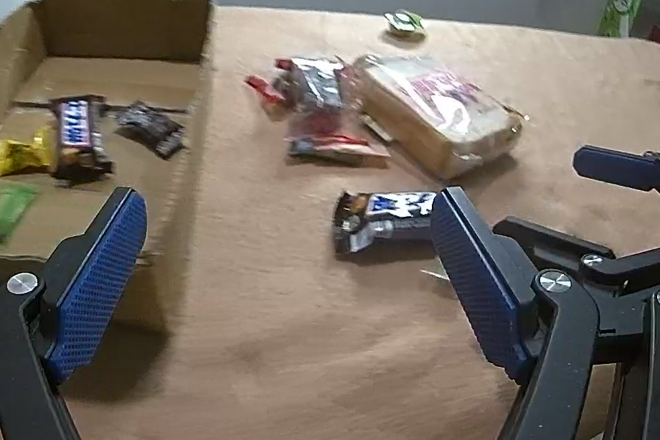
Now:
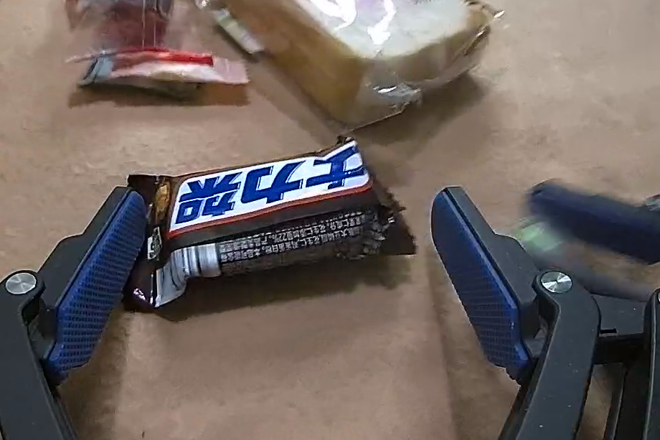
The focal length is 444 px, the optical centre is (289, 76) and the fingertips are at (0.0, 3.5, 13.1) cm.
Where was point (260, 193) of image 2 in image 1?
[411, 203]
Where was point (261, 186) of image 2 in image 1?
[411, 201]
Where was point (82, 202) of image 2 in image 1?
[308, 212]
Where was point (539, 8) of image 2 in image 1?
[562, 110]
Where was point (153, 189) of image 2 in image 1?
[355, 199]
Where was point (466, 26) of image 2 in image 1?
[506, 126]
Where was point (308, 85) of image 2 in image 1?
[421, 158]
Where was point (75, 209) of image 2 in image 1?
[302, 216]
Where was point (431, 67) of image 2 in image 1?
[487, 148]
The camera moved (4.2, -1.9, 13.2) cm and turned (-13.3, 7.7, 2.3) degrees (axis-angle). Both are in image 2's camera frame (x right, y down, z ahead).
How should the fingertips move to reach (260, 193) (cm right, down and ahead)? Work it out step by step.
Match in image 1: (411, 203)
Lens distortion: too large to triangulate
Depth ≈ 11.1 cm
Right of the camera = (x - centre x) * depth / focal length = (260 - 289) * 11.1 / 444 = -0.7 cm
Down from the camera = (y - centre y) * depth / focal length = (193 - 76) * 11.1 / 444 = 2.9 cm
Offset = (right, down, depth) - fingertips = (-0.7, 2.9, 11.1) - (0.0, 3.5, 13.1) = (-0.7, -0.6, -2.0) cm
Between the fingers? yes
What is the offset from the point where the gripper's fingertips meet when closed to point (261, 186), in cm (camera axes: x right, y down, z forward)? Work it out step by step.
Match in image 1: (411, 201)
Lens distortion: too large to triangulate
Depth ≈ 11.3 cm
Right of the camera = (x - centre x) * depth / focal length = (261 - 289) * 11.3 / 444 = -0.7 cm
Down from the camera = (y - centre y) * depth / focal length = (186 - 76) * 11.3 / 444 = 2.8 cm
Offset = (right, down, depth) - fingertips = (-0.7, 2.8, 11.3) - (0.0, 3.5, 13.1) = (-0.7, -0.7, -1.8) cm
Between the fingers? maybe
